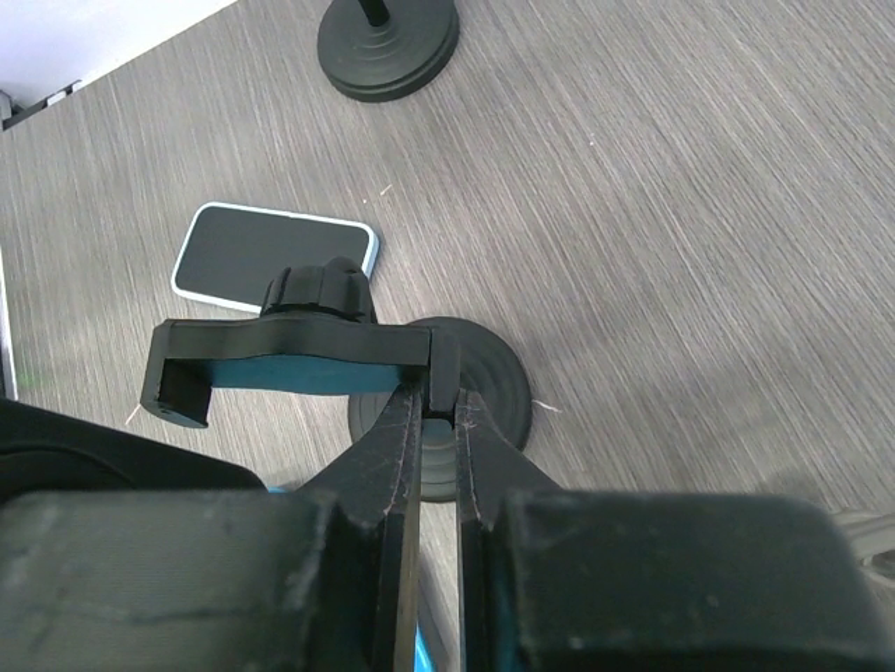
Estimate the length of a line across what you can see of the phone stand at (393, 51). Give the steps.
Real size ≈ 10.6 cm
Endpoints: (318, 51), (453, 51)
Size in pixels = 453 - 318 = 135 px
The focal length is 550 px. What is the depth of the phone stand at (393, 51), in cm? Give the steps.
Depth = focal length · real size / size in pixels = 550 · 10.6 / 135 = 43.2 cm
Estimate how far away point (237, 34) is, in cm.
46.3
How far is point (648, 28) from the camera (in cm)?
37.2
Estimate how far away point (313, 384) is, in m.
0.151
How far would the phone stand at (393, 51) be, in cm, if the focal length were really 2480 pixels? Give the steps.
Depth = focal length · real size / size in pixels = 2480 · 10.6 / 135 = 194.7 cm
